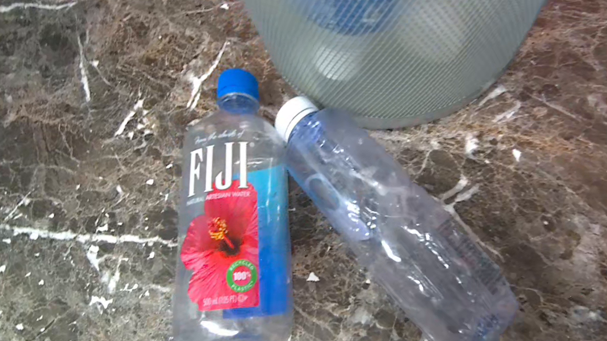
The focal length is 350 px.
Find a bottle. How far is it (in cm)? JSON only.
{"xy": [407, 240], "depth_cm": 18.5}
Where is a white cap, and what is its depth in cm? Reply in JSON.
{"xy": [298, 108], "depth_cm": 23.4}
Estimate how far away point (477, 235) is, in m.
0.23
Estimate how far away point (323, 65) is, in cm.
21.1
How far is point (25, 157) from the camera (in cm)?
32.6
